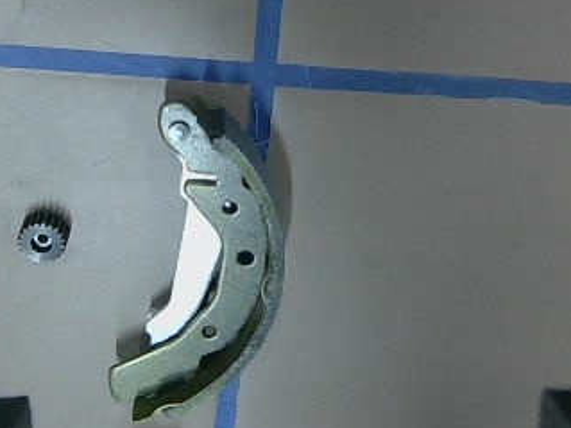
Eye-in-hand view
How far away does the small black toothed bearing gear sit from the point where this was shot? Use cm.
Maybe 36.4 cm.
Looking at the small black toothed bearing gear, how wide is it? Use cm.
I'd put it at 2.2 cm.
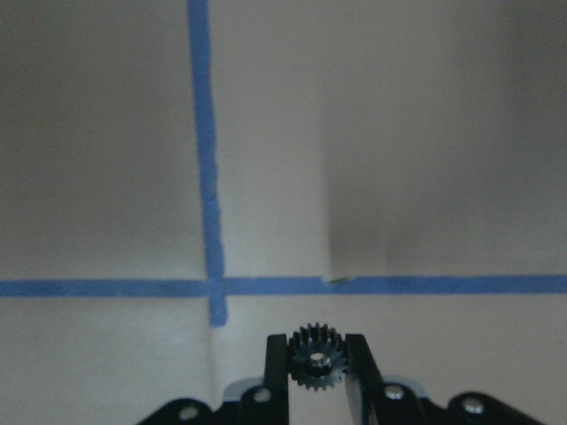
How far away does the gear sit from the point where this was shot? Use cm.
Maybe 14.5 cm.
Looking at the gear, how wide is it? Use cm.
I'd put it at 1.9 cm.
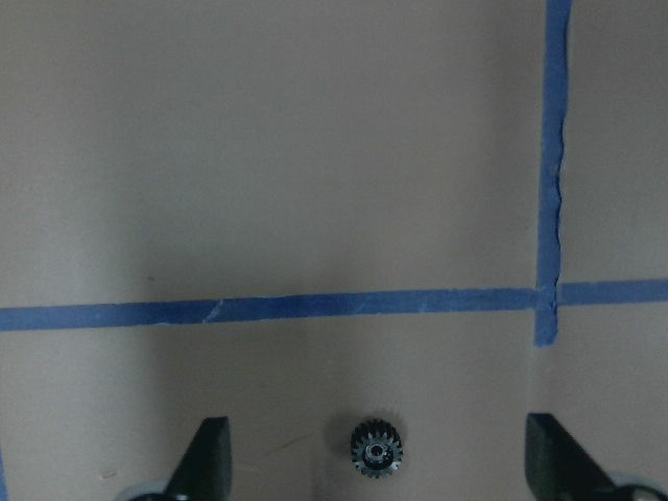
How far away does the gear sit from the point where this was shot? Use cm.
Maybe 21.0 cm.
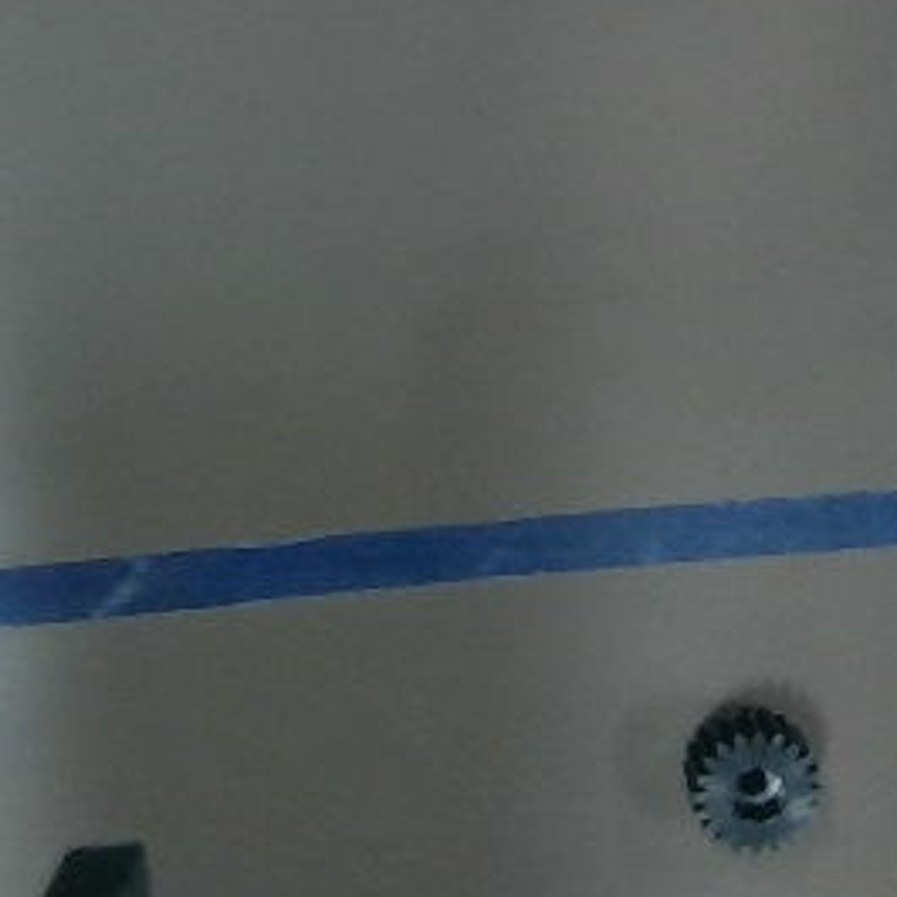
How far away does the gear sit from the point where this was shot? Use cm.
Maybe 26.3 cm.
